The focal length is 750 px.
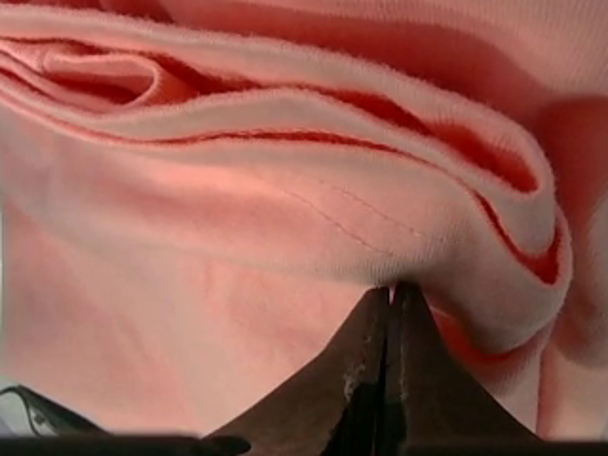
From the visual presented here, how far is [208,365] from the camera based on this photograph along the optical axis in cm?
21.1

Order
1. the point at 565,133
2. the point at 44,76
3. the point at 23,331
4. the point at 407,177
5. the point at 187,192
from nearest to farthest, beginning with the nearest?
the point at 565,133 → the point at 407,177 → the point at 44,76 → the point at 187,192 → the point at 23,331

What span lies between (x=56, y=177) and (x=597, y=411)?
14.8cm

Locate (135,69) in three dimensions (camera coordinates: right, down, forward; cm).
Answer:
(-2.7, -2.6, 12.8)

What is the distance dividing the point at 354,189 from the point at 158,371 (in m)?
0.137

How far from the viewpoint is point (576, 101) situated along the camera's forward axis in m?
0.089

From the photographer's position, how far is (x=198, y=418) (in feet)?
0.798

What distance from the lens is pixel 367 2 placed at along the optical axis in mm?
96

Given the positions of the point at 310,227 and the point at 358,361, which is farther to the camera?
the point at 310,227

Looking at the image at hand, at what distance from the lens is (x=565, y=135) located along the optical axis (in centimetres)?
9.5

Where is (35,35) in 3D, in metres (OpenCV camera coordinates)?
(-0.045, -0.033, 0.135)

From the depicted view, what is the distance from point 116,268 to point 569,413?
0.432 ft

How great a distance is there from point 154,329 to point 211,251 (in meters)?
0.071

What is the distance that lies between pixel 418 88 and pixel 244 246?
70 mm

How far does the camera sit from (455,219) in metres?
0.115

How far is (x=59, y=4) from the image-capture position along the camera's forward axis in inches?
5.38

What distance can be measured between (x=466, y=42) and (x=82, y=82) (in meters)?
0.074

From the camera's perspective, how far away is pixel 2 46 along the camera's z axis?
141 millimetres

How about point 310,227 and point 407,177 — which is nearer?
point 407,177

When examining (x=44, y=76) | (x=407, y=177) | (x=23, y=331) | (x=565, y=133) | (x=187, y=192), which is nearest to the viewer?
(x=565, y=133)

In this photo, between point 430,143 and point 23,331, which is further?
point 23,331

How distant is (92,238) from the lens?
21.0 centimetres

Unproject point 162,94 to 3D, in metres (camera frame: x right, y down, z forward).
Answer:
(-0.023, -0.022, 0.127)
